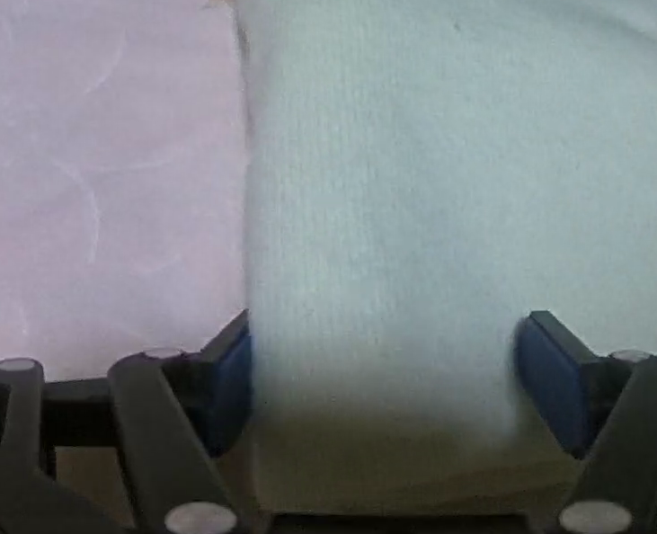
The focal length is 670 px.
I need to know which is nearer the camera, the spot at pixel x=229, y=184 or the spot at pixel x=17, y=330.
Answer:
The spot at pixel x=17, y=330.
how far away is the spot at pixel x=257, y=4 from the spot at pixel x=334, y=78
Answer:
4.2 cm.
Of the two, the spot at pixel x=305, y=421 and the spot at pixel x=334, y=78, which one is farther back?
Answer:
The spot at pixel x=334, y=78.
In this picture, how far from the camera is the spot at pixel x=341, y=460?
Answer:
13.4 cm.
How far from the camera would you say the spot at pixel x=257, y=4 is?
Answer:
17.9 cm.
